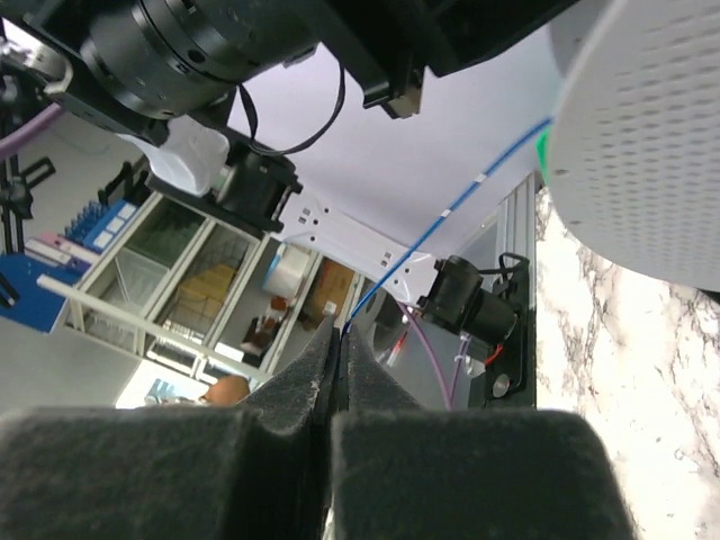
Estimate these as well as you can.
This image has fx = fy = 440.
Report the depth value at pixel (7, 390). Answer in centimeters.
From the lens, pixel (7, 390) is about 204.1 centimeters away.
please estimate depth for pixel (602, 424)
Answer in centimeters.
The range from the camera to pixel (602, 424) is 39.2 centimeters.
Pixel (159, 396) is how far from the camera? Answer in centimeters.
Seen from the camera, pixel (159, 396) lies at a depth of 226.8 centimeters.
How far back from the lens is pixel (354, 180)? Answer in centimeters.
Looking through the camera, pixel (354, 180) is about 85.4 centimeters away.
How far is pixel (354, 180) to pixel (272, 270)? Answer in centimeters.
The 3D distance between pixel (354, 180) and pixel (272, 270) comes to 182.7 centimeters.
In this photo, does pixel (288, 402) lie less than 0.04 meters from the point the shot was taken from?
no
